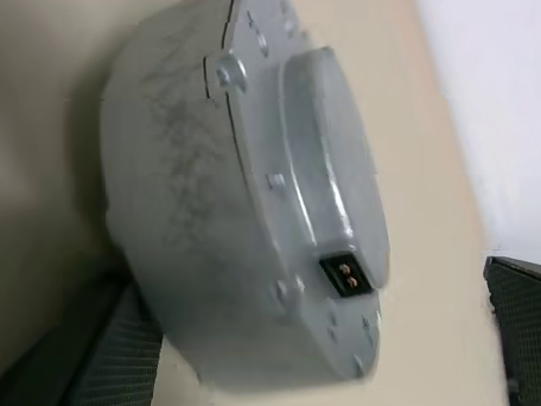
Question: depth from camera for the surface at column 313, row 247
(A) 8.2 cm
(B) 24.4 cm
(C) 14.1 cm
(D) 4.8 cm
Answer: A

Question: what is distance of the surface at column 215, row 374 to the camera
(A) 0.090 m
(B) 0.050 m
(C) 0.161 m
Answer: A

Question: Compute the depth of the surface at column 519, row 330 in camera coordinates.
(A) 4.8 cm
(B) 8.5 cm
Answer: B

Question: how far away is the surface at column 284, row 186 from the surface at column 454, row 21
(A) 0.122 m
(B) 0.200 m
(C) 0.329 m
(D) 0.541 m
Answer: D

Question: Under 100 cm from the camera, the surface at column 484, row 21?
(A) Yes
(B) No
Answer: A

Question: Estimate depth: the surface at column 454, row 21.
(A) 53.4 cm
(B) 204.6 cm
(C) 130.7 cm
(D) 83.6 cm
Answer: A

